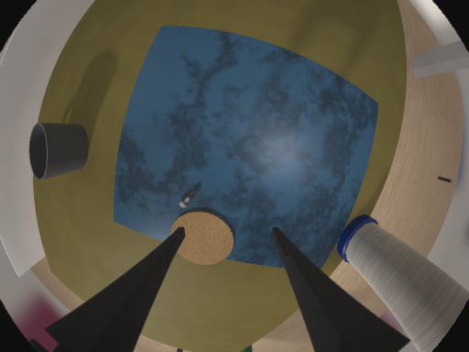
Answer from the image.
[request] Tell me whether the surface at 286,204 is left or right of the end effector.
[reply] Easy: right.
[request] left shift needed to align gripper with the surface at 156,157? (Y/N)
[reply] Y
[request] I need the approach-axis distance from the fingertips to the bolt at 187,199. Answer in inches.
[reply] 2.7 in along the approach axis.
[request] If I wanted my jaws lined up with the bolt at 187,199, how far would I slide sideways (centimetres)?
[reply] 5.1 cm to the left, more or less.
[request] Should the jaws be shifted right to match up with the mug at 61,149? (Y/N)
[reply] N
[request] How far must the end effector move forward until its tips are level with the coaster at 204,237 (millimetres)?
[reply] The coaster at 204,237 is 76 mm ahead.
